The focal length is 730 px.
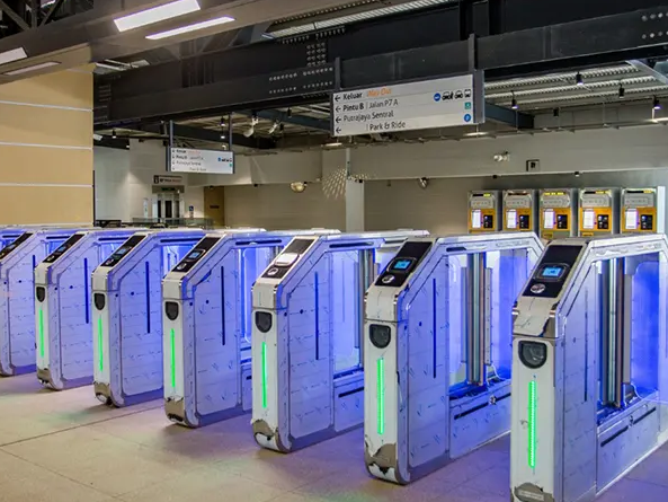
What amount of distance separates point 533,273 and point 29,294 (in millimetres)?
4948

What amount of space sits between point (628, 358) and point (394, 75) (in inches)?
155

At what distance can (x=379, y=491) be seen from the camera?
12.9 feet

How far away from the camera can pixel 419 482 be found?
4068mm

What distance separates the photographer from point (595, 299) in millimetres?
3887

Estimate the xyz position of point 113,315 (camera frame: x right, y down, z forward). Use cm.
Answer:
(-169, 49, 553)

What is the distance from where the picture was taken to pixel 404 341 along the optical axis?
3984 mm

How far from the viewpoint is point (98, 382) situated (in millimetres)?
5654

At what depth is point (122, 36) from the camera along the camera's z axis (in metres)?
5.83

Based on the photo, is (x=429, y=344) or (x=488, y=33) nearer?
(x=429, y=344)

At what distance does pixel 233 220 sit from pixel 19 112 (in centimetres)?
1272

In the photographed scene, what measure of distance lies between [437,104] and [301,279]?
310cm

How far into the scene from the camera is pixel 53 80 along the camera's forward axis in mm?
10992

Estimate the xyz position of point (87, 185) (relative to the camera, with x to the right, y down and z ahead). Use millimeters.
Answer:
(-3975, -1052, 11624)

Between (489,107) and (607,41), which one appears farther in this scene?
(489,107)

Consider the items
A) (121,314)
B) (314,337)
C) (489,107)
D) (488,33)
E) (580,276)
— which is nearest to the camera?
(580,276)

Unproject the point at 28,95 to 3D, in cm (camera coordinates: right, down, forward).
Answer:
(-457, -232, 1075)

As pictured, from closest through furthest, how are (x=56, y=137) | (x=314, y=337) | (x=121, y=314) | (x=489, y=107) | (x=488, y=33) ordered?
(x=314, y=337)
(x=121, y=314)
(x=488, y=33)
(x=56, y=137)
(x=489, y=107)

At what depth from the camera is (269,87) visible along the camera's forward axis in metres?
8.43

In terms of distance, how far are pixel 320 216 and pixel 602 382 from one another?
1671 cm

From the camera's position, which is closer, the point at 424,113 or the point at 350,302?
the point at 350,302

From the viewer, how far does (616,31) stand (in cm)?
577

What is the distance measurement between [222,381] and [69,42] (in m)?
3.20
